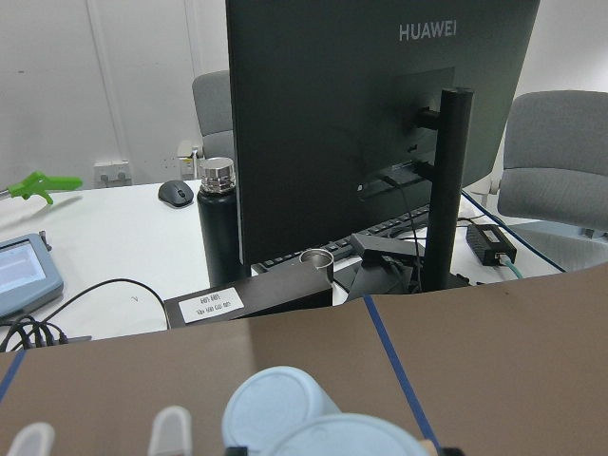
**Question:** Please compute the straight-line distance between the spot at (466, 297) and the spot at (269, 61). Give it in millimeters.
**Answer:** 365 millimeters

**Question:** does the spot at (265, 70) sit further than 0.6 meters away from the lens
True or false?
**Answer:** false

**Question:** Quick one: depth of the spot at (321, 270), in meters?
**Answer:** 0.703 meters

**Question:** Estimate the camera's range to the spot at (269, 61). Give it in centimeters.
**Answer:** 44.7 centimeters

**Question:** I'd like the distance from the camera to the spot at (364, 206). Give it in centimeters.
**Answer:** 62.8 centimeters

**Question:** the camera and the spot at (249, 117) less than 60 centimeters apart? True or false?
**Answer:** true

